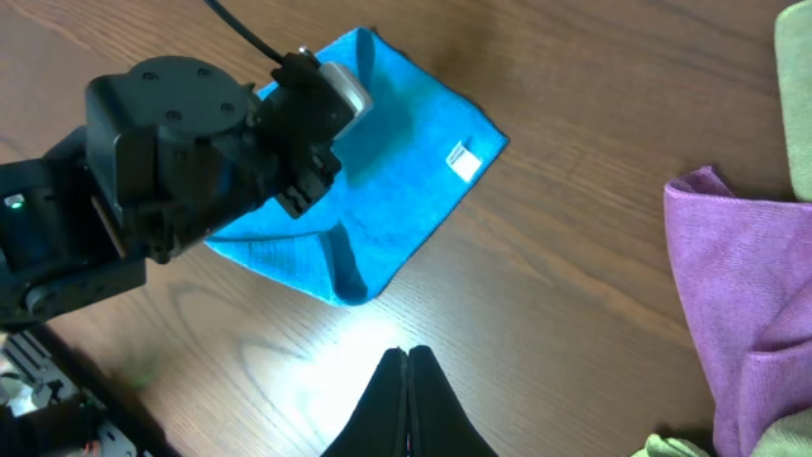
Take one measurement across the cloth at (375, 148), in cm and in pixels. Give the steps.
Actual size ≈ 24.7 cm
Opposite edges: (278, 281), (429, 75)
Size in pixels = √((429 − 278)² + (281 − 75)²) = 255 px
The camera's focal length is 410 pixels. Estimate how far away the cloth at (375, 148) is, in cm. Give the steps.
Depth = focal length × actual size / size in pixels = 410 × 24.7 / 255 = 39.7 cm
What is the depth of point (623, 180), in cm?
32.2
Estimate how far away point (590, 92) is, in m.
0.333
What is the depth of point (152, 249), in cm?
25.1
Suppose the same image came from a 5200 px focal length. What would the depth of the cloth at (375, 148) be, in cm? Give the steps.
Depth = focal length × actual size / size in pixels = 5200 × 24.7 / 255 = 503.7 cm
